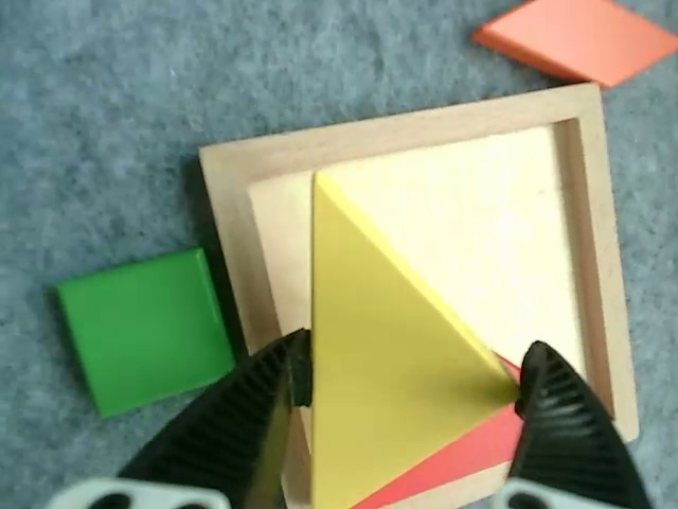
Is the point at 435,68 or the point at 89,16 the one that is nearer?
the point at 89,16

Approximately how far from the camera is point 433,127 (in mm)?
136

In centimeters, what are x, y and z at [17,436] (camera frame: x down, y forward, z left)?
(4.6, 12.0, 8.4)

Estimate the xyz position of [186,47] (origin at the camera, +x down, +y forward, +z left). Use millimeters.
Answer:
(-54, 124, 42)

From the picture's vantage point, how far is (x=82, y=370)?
0.405ft

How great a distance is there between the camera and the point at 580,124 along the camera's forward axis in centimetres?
14.8

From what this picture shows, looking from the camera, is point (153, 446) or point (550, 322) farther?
point (550, 322)

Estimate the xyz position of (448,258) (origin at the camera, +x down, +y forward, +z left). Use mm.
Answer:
(1, 147, -30)

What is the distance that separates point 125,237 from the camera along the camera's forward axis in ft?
0.41

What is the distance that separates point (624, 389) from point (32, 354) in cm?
17.9

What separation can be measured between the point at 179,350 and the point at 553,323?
4.64 inches

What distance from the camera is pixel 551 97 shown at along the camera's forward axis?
0.14 meters

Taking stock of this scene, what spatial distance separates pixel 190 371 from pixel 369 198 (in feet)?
0.22

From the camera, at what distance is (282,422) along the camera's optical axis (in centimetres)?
10.0

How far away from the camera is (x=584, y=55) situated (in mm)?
145

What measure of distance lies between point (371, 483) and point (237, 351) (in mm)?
50

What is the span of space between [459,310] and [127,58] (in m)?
0.12

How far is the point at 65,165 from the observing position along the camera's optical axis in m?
0.12

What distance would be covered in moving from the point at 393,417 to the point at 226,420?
0.137 ft

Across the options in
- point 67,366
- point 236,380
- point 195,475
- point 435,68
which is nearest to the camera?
point 195,475

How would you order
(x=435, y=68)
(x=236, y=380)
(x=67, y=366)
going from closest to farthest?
(x=236, y=380) → (x=67, y=366) → (x=435, y=68)

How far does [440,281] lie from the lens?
147mm

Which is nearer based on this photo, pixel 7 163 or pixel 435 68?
pixel 7 163
